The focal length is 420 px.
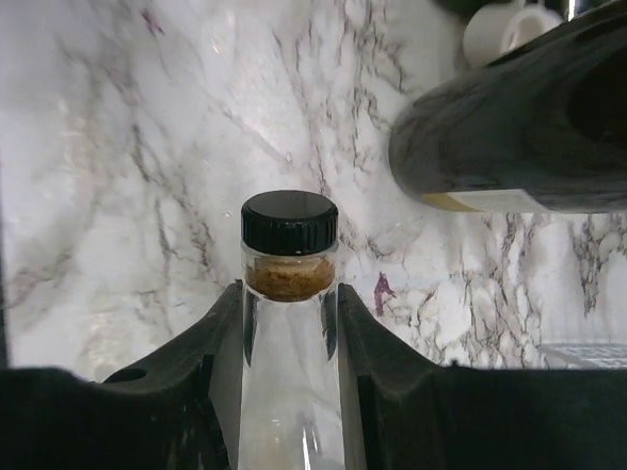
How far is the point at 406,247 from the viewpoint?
0.269m

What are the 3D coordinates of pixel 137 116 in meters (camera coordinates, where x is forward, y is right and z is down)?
(0.222, -0.094, -0.063)

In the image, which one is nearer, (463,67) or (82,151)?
(82,151)

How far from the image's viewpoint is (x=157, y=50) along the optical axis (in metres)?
0.223

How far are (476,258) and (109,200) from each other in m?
0.230

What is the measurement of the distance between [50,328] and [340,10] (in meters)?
0.241

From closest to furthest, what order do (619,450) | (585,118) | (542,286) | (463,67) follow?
(619,450) → (585,118) → (463,67) → (542,286)

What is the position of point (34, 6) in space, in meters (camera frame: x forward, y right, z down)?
(0.207, -0.139, -0.114)

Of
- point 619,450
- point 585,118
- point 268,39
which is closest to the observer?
point 619,450

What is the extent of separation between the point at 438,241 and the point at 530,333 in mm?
103

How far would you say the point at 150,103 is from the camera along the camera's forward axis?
0.734 ft

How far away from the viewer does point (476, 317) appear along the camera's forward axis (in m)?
0.286

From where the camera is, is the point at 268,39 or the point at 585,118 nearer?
the point at 585,118

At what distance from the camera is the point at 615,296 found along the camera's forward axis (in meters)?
0.319

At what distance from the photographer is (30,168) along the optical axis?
211mm

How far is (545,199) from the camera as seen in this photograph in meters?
0.161

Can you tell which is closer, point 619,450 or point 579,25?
point 619,450

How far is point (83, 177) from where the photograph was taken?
0.217m

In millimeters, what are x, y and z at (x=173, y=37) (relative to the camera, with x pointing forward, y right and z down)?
(225, -76, -106)

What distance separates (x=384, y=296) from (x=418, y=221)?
53 mm

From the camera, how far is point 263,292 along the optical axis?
0.404ft

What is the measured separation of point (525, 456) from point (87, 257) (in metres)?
0.234

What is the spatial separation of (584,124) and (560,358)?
0.240 m
